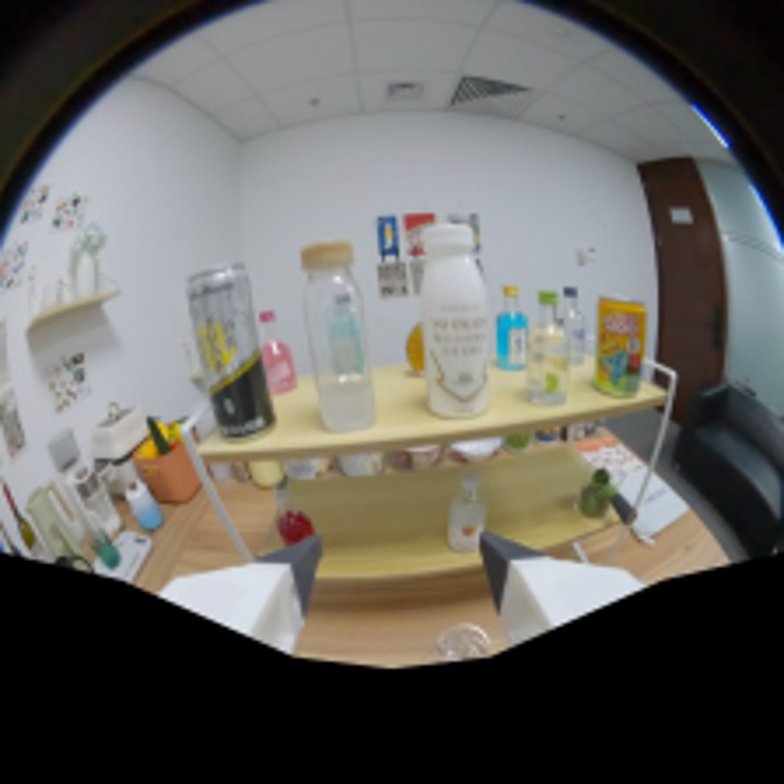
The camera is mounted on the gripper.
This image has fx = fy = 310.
For the white labelled bottle at (456, 316) and the small bottle at (467, 512), which is farther from the camera?
Answer: The small bottle.
How much is the width of the white labelled bottle at (456, 316)? Report lengths in centimeters.
Answer: ~4.7 cm.
Distance from the small bottle at (467, 512) to the white labelled bottle at (456, 316)? Report lengths in centimeters.
Answer: ~18.9 cm.
